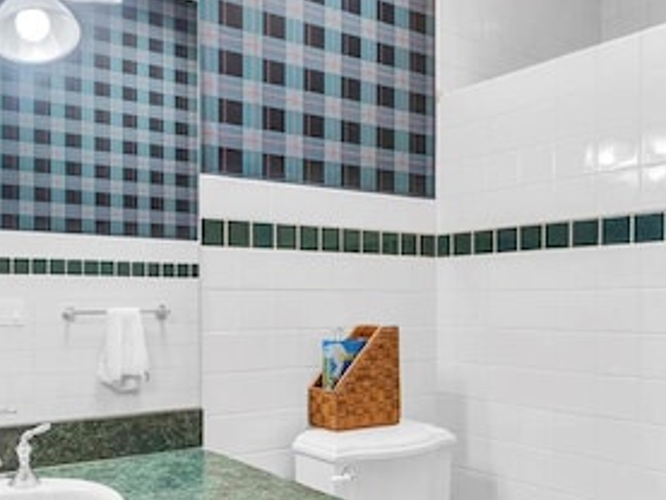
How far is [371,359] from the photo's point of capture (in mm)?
2055

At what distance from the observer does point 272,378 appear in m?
2.02

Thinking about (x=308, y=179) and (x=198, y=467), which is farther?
(x=308, y=179)

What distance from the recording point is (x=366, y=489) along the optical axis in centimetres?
193

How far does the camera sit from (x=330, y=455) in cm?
186

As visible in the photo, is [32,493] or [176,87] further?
[176,87]

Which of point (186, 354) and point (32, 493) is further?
point (186, 354)

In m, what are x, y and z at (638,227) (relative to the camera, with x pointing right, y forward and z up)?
(0.75, 2.04, 0.05)

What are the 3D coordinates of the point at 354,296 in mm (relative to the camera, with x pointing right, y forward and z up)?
(54, 2230, -140)

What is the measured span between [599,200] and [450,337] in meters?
0.61

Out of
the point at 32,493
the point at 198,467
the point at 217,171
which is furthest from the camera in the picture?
the point at 217,171

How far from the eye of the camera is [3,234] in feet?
5.19

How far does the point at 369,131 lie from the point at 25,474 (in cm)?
140

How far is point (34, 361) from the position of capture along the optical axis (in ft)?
5.18

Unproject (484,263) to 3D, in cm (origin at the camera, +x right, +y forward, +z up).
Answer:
(44, 237, -5)

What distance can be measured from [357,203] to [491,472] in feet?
2.96

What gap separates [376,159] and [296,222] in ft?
1.21

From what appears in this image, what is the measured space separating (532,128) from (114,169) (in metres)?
1.19

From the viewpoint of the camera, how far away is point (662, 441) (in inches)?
77.3

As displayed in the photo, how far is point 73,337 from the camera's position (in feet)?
5.43

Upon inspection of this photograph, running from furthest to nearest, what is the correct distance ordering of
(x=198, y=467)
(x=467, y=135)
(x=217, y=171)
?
(x=467, y=135) > (x=217, y=171) > (x=198, y=467)

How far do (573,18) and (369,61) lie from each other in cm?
106

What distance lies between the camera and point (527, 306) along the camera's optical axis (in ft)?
7.42
